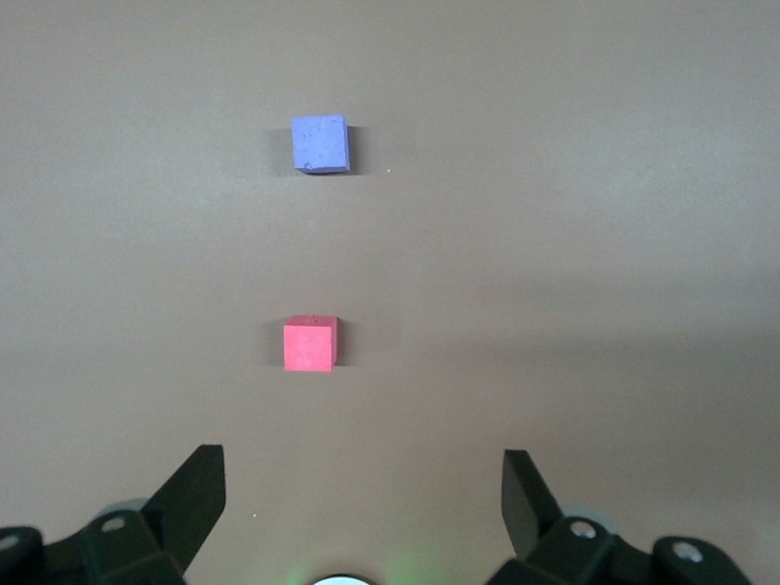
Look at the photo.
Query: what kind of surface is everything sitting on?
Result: a plain, smooth greyish surface
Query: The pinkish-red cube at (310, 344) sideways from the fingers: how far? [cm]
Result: Left 9.5 centimeters.
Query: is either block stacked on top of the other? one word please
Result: no
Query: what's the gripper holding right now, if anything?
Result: the gripper isn't holding anything, its fingers are open and empty.
